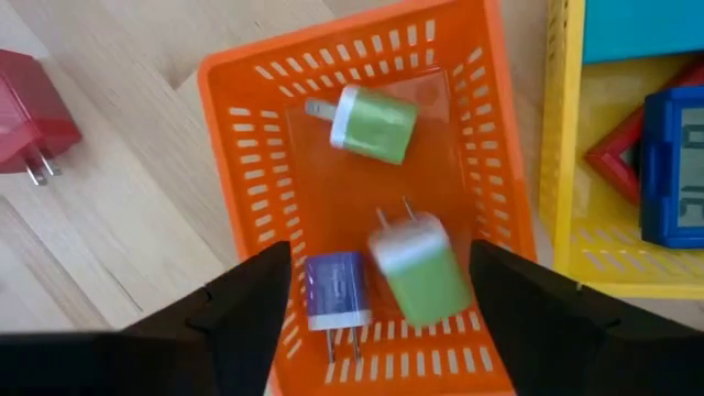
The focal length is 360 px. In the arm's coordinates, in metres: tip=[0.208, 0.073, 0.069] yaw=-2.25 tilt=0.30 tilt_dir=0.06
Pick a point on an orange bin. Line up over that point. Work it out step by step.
Orange bin: at (249, 164)
Where the gripper would land: (396, 227)
Error right in the image: about -0.066 m
Error up in the image: about 0.025 m
Image right, in the arm's axes = (cos(yaw), sin(yaw)) = (cos(-2.25), sin(-2.25)) = (-0.628, -0.778)
Image up, in the arm's axes = (-sin(yaw), cos(yaw)) = (0.778, -0.628)
Move = error right * image right + error up * image up = -0.066 * (-0.628, -0.778) + 0.025 * (0.778, -0.628) = (0.061, 0.036) m
New position = tip + move = (0.208, 0.073) + (0.061, 0.036) = (0.269, 0.109) m
Length of the move = sqrt(0.061^2 + 0.036^2) = 0.071 m
Already lined up (within 0.02 m)? 0.071 >= 0.02, so no
